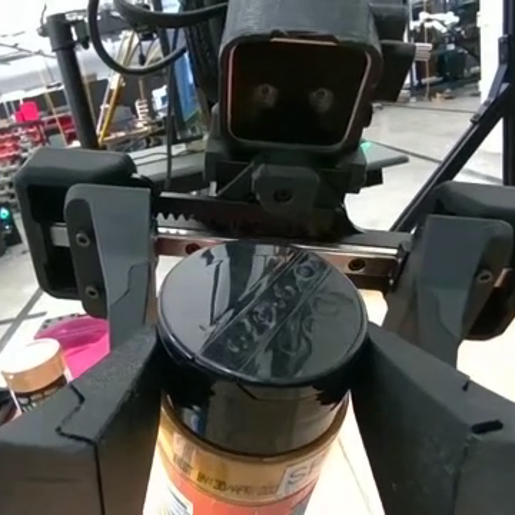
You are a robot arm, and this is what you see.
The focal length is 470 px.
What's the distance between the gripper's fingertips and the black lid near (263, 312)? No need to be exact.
About 2 cm from the black lid near (263, 312).
